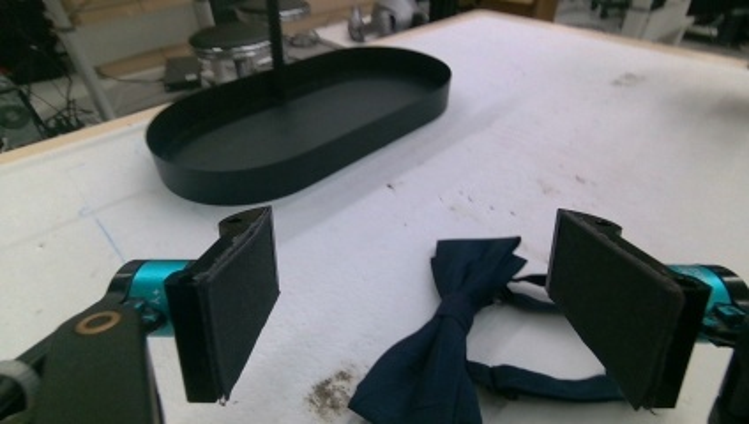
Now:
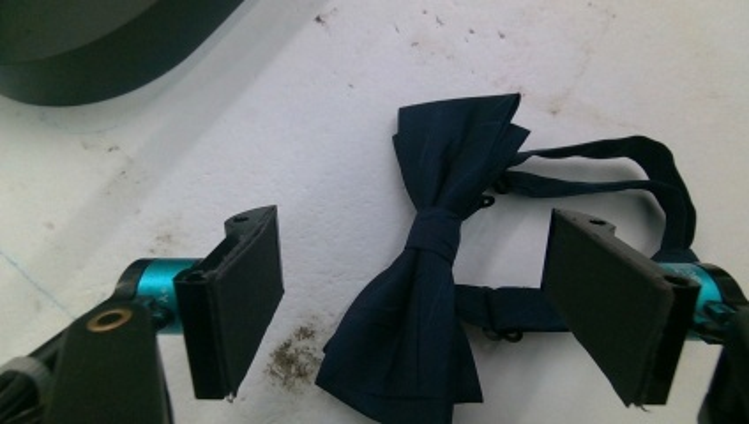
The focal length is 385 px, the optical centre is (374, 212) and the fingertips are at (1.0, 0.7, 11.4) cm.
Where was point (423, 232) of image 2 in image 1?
[447, 306]
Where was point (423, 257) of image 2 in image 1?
[445, 321]
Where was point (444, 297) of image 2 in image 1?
[458, 350]
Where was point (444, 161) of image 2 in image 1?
[466, 269]
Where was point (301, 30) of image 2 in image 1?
[376, 190]
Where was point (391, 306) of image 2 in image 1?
[416, 352]
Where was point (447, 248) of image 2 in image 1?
[464, 319]
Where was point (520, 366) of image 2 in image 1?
out of view
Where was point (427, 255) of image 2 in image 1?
[449, 320]
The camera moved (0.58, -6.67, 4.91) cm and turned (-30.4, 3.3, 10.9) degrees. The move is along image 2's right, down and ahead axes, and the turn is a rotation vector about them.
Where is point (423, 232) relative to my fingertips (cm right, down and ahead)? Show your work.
Same point in image 1: (447, 306)
Lens distortion: small
With the camera's turn undone = (447, 306) rotated by (30.4, -3.3, -10.9) degrees = (422, 84)
Parallax in y = 84 - 232 = -148 px
Pixels from centre = 84 - 212 = -128 px
Depth = (focal length · move down - pixels from centre · move ahead) / parallax = (385 · (-6.67) - (-128) · 4.91) / (-148) = (-2567.95 - (-628.48)) / (-148) = -1939.47 / (-148) = 13.1 cm
Right of the camera = (x - centre x) · depth / focal length = (423 - 374) · 13.1 / 385 = 1.7 cm
Down from the camera = (y - centre y) · depth / focal length = (232 - 212) · 13.1 / 385 = 0.7 cm
From the fingertips = (right, down, depth) - fingertips = (1.7, 0.7, 13.1) - (1.0, 0.7, 11.4) = (0.7, 0.0, 1.7) cm
If I closed now, would that point be between the fingertips? no
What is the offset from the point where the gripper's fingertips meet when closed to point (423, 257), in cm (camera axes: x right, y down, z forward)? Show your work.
Same point in image 1: (445, 321)
Lens distortion: small
With the camera's turn undone = (445, 321) rotated by (30.4, -3.3, -10.9) degrees = (421, 100)
Parallax in y = 100 - 257 = -157 px
Pixels from centre = 100 - 212 = -112 px
Depth = (focal length · move down - pixels from centre · move ahead) / parallax = (385 · (-6.67) - (-112) · 4.91) / (-157) = (-2567.95 - (-549.92)) / (-157) = -2018.03 / (-157) = 12.9 cm
Right of the camera = (x - centre x) · depth / focal length = (423 - 374) · 12.9 / 385 = 1.6 cm
Down from the camera = (y - centre y) · depth / focal length = (257 - 212) · 12.9 / 385 = 1.5 cm
From the fingertips = (right, down, depth) - fingertips = (1.6, 1.5, 12.9) - (1.0, 0.7, 11.4) = (0.6, 0.8, 1.5) cm
If I closed now, would that point be between the fingertips? maybe
